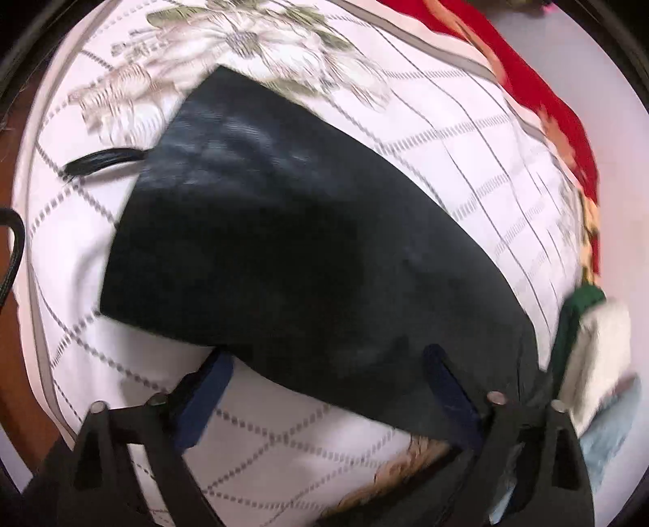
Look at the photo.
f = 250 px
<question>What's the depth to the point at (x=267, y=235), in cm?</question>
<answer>About 10.6 cm</answer>
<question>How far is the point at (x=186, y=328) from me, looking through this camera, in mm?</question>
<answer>About 95 mm</answer>
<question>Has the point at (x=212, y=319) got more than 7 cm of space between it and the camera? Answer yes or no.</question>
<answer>Yes</answer>
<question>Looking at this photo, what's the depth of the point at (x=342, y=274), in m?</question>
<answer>About 0.122 m</answer>
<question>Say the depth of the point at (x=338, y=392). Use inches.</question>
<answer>About 5.0 in</answer>
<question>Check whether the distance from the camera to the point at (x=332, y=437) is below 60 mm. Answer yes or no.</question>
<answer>No</answer>
